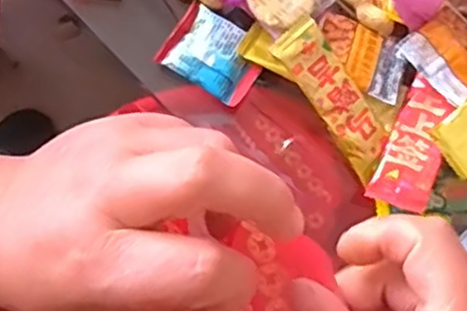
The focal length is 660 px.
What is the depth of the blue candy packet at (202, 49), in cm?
40.7
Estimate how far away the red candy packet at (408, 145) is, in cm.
38.7
